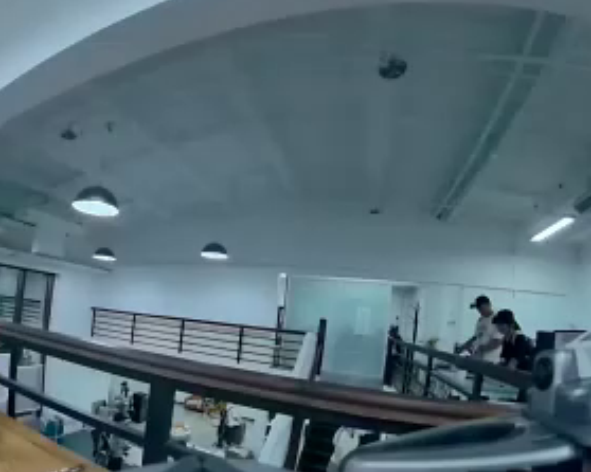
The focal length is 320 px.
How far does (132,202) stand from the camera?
5.49 m

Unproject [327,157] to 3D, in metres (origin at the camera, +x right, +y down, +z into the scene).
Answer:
(0.461, -1.094, 4.665)

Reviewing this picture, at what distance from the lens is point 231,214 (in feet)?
20.30

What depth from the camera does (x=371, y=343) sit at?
5.93 m

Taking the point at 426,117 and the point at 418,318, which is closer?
the point at 426,117

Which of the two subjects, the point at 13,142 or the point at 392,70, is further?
the point at 13,142

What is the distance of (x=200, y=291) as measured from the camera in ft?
20.08

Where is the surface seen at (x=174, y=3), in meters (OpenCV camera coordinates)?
(-0.364, -0.856, 1.000)

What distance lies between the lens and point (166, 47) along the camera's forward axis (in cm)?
118.0

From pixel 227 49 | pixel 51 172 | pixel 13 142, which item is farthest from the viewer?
pixel 51 172

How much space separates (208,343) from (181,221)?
2579 millimetres

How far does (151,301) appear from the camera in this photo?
19.931 ft

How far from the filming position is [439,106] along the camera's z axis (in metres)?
3.58

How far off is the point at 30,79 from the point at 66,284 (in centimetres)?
570.2

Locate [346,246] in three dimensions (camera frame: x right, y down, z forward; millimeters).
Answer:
(912, 180, 5946)

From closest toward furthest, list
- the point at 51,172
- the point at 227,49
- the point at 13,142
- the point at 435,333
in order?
the point at 227,49, the point at 13,142, the point at 51,172, the point at 435,333

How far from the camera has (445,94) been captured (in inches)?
132.67

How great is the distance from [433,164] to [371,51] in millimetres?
2220

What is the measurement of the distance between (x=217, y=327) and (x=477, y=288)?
487.3cm

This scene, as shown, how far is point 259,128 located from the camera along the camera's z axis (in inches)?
157.20

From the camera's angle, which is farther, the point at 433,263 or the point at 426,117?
the point at 433,263

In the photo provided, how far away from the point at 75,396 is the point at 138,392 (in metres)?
1.49

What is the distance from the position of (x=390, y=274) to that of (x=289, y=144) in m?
2.91
